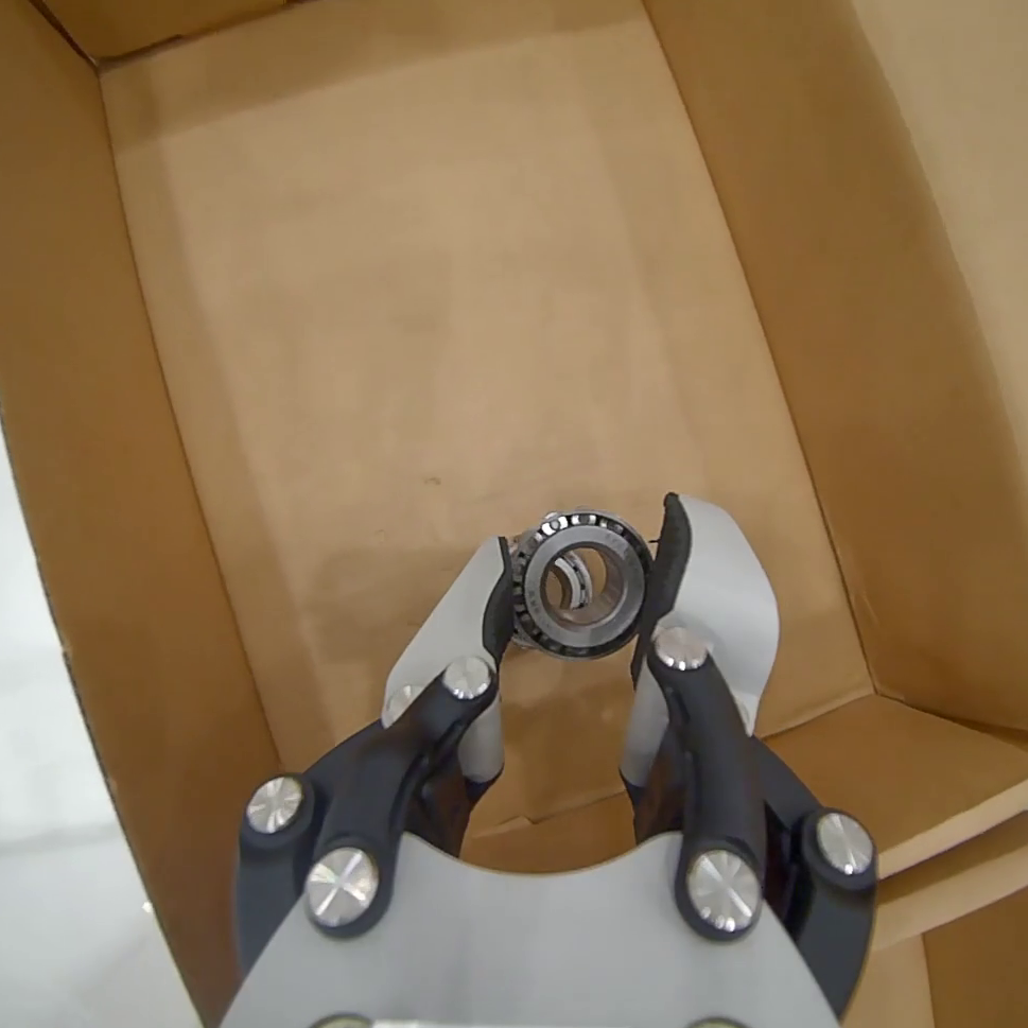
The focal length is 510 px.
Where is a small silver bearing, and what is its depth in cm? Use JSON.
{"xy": [579, 570], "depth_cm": 13.5}
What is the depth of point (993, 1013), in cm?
13.6
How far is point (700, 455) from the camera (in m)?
0.17
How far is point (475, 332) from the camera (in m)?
0.17
